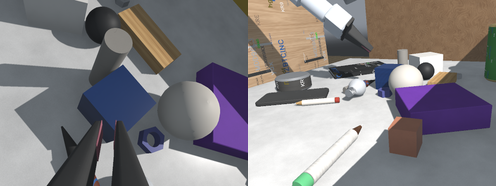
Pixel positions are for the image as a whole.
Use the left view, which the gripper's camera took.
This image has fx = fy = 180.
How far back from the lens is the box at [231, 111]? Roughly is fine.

23 centimetres

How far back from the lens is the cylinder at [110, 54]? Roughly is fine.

15 centimetres

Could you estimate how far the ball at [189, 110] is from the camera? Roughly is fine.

17 centimetres

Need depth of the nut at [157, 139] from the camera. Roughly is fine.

21 centimetres

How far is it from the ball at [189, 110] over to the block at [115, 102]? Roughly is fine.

7 centimetres

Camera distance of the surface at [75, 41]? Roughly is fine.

23 centimetres

